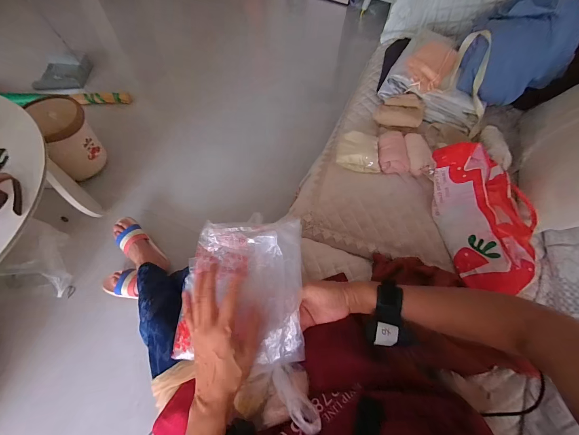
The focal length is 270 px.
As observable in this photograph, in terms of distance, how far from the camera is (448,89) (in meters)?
0.725

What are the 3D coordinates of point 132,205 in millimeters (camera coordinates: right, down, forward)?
(-650, -48, 1123)

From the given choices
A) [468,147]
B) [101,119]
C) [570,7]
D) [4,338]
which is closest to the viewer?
[468,147]

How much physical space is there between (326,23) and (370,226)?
7.201 ft

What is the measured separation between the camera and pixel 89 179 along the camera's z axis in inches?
44.47

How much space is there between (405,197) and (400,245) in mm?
114

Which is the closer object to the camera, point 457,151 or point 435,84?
point 457,151

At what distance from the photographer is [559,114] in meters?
0.604

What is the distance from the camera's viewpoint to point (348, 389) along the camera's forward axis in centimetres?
42.5

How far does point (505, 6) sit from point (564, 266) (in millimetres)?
669

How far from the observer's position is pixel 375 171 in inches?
26.48

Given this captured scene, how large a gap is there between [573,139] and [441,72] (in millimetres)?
322

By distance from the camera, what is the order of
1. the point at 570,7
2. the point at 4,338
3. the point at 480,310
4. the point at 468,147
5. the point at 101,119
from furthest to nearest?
the point at 101,119 > the point at 4,338 > the point at 570,7 > the point at 468,147 > the point at 480,310

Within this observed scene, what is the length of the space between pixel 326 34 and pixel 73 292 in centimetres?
241.5

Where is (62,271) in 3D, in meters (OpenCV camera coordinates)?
(-0.766, 0.183, 0.918)

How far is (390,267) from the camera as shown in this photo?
56.3cm

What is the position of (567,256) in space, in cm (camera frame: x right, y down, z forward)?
(60.5, 8.4, 59.1)

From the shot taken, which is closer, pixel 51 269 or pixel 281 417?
pixel 281 417

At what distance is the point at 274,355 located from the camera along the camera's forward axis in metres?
0.402

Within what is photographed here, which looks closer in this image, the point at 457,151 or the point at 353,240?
the point at 457,151

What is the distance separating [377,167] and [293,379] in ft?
1.627

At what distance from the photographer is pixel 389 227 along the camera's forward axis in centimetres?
63.7

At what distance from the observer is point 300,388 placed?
40.5 centimetres
